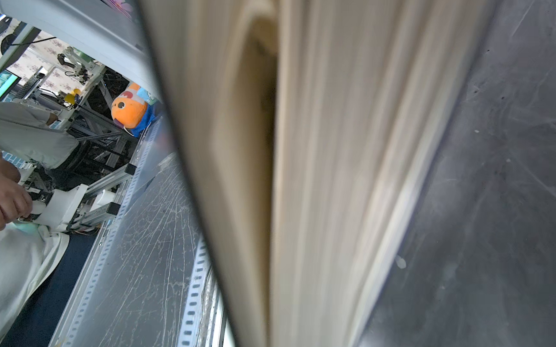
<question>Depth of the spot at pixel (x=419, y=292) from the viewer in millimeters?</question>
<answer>Around 197mm.</answer>
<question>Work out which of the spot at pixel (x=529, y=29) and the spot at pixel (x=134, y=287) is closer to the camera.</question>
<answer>The spot at pixel (x=529, y=29).</answer>
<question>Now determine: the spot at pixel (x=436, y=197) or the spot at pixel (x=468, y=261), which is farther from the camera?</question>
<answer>The spot at pixel (x=436, y=197).</answer>
